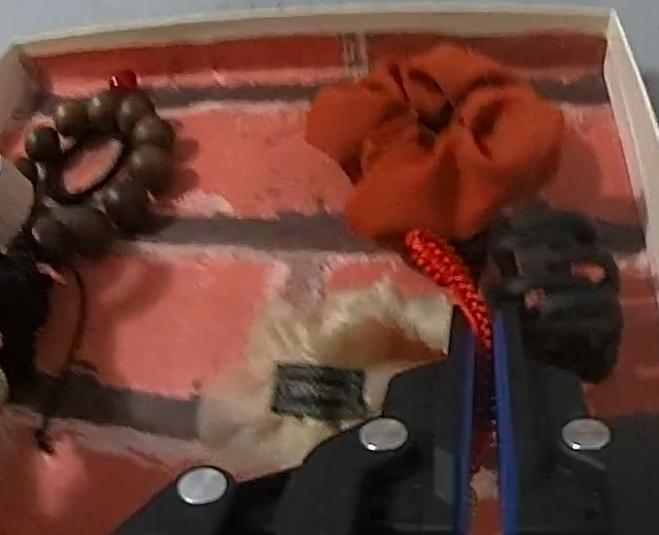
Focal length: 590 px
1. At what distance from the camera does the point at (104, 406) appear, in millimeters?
192
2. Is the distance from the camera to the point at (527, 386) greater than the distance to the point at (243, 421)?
No.
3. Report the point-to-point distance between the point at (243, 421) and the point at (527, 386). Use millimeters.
96
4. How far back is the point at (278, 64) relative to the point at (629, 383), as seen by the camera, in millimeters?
115
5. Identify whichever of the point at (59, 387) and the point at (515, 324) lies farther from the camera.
point at (59, 387)
